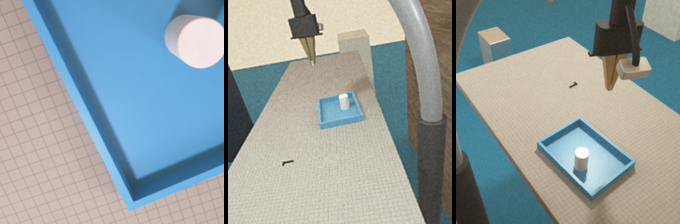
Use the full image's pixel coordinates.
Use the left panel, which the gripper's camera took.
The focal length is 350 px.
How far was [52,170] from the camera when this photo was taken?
33.2 centimetres

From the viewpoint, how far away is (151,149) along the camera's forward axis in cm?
32.5

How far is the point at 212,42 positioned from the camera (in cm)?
24.3

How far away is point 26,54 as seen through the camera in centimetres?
29.8

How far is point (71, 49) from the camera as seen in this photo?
0.295 m

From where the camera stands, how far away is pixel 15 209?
0.343 m

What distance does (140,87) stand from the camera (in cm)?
30.7

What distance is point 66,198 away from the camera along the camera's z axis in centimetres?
34.1

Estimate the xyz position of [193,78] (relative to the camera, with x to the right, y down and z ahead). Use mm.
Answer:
(72, -29, 306)

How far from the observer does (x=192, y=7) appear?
0.944 ft
